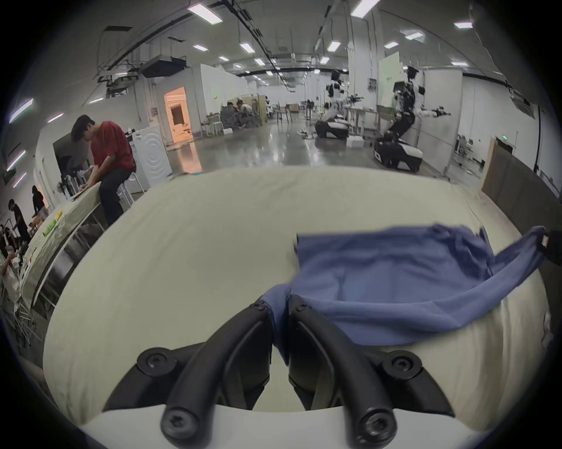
What's the distance from my viewpoint to pixel (229, 337)? A rough figure will do.
around 6 cm

Determine the distance from pixel (222, 252) to pixel (241, 260). A rough figure will do.
around 5 cm

i need the depth for pixel (315, 177)
A rough figure will do.
around 56 cm

is pixel (339, 163) further away than 400 cm from cam
Yes or no?
no

In this picture, how far from the camera is pixel (222, 252)? A rough figure will do.
around 31 cm

